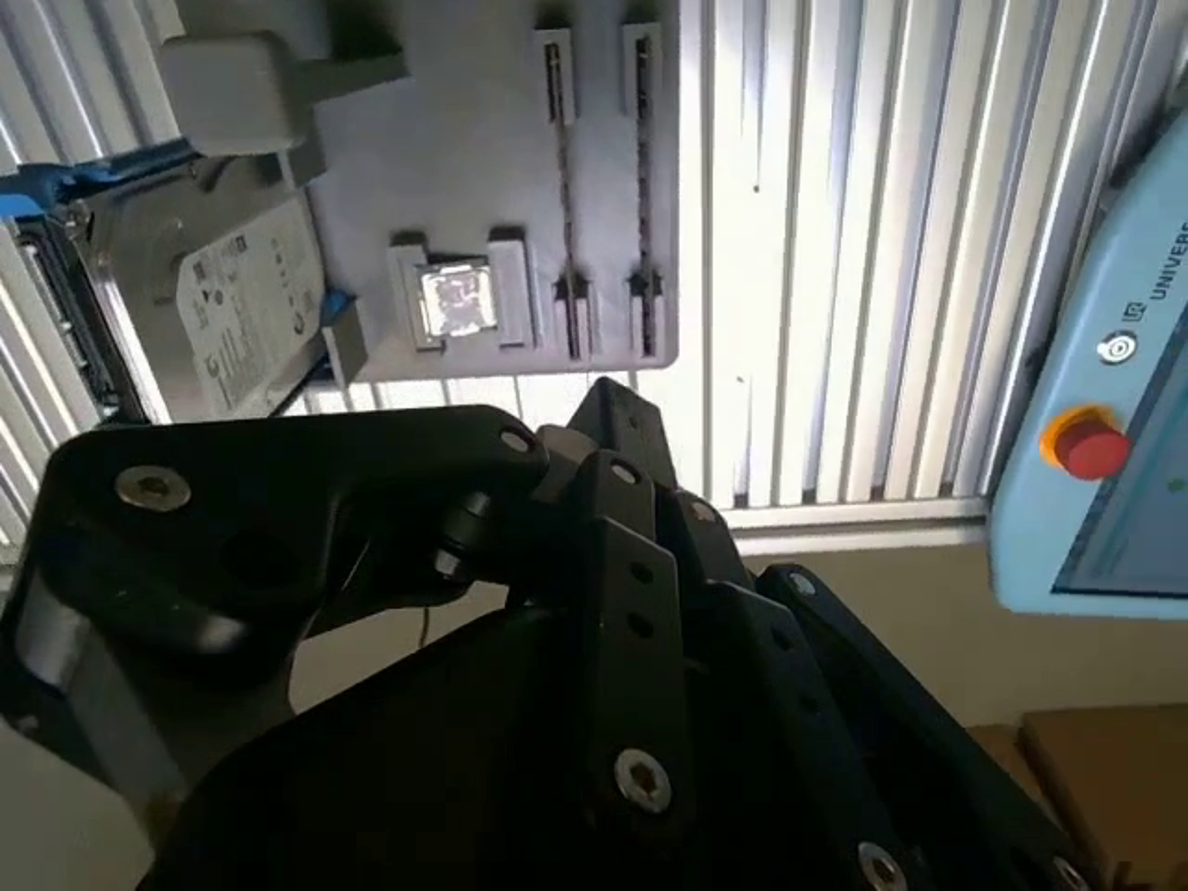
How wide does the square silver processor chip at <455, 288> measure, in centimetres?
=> Probably around 3 cm.
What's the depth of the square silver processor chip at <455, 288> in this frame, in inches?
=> Its depth is about 14 in.
